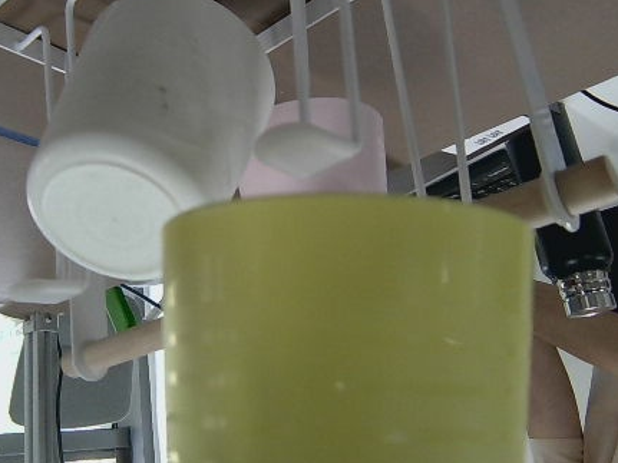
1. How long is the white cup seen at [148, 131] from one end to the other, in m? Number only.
0.103
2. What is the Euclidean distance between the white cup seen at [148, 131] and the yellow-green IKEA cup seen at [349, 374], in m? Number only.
0.102
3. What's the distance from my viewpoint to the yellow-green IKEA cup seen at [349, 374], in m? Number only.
0.109
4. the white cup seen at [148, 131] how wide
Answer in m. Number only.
0.062
